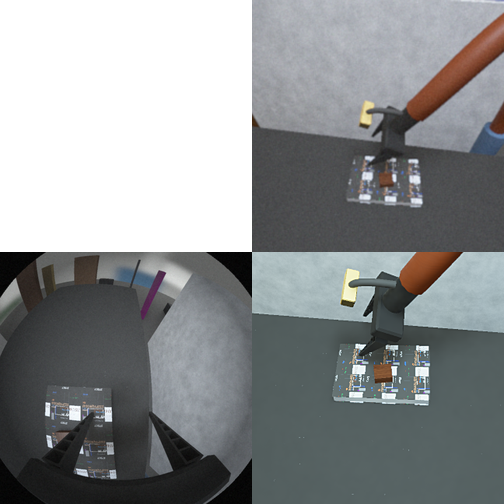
Q: how far apart the point at [75, 380] and the book at pixel [99, 433]
A: Estimated: 123 mm.
Q: Need depth of the point at [75, 380] from the camera.
A: About 187 mm.
Q: does the book at pixel [99, 433] sit further than 80 mm away from the lens
A: Yes
Q: Which lies at the greater depth: the point at [131, 415] or the point at [221, 391]?
A: I think the point at [221, 391].
Q: Can you tell how far the point at [224, 409] is from the camera?
A: About 213 mm.
Q: Which is at less depth: the point at [174, 320] or the point at [135, 401]?
A: The nearer one is the point at [135, 401].
Q: Could you tell me how far apart the point at [107, 334] and the point at [221, 391] really are?
A: Around 501 mm.
Q: Can you estimate how far the point at [174, 320] is from the point at [135, 401]?
A: About 749 mm, straight-line.
